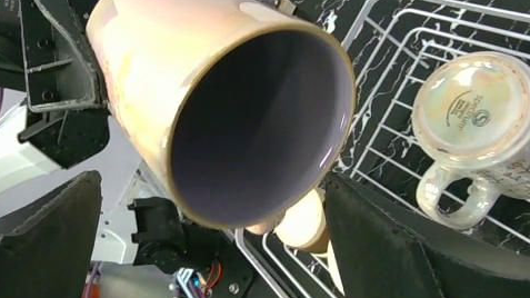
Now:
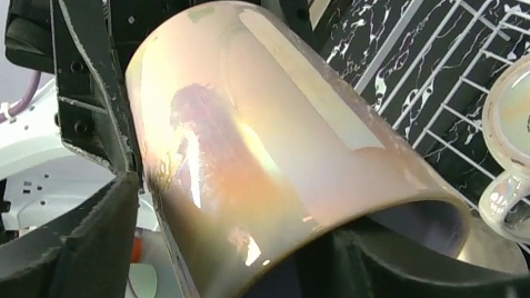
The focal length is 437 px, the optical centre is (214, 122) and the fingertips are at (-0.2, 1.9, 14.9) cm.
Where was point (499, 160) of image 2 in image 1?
[429, 152]
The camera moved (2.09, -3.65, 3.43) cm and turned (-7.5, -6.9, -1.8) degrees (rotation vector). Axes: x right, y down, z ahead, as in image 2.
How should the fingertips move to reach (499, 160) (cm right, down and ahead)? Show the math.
In image 1: (429, 152)
Lens distortion: small
Without the rotation = (429, 152) rotated by (7.5, 6.9, 1.8) degrees = (498, 103)
Shift in y = 103 - 160 = -57 px
Pixels from centre = 103 - 122 = -19 px
Depth = (focal length × move down - pixels from centre × move ahead) / shift = (437 × (-3.65) - (-19) × 3.43) / (-57) = (-1595.05 - (-65.17)) / (-57) = -1529.88 / (-57) = 26.8 cm
Right of the camera ≈ 17.7 cm
Down from the camera ≈ 2.4 cm
Offset = (right, down, depth) - fingertips = (17.7, 2.4, 26.8) - (-0.2, 1.9, 14.9) = (17.9, 0.5, 11.9) cm
Between the fingers? no
